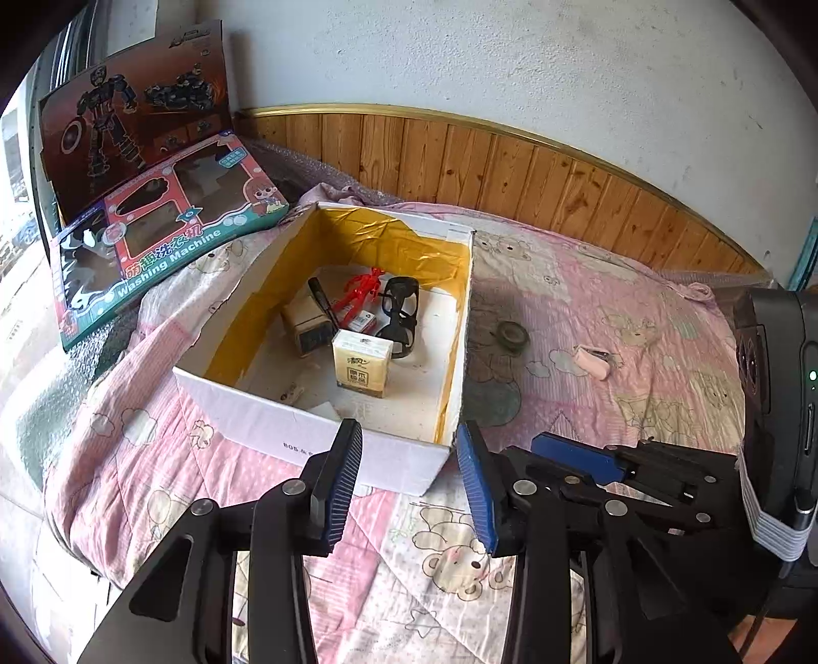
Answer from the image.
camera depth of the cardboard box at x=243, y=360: 31.2 cm.
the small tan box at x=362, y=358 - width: 5.5 cm.
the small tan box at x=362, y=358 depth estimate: 29.5 cm.
